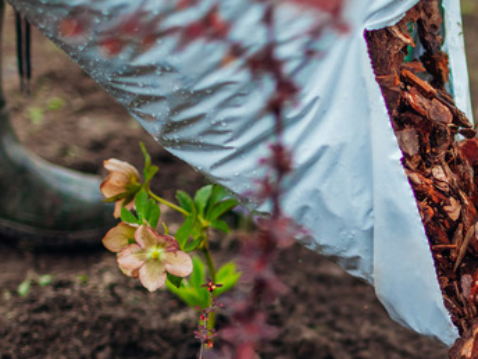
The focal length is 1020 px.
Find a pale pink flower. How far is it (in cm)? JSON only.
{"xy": [153, 258], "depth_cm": 78.9}
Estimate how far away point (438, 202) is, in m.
0.75
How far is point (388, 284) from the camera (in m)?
0.74
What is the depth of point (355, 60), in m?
0.71
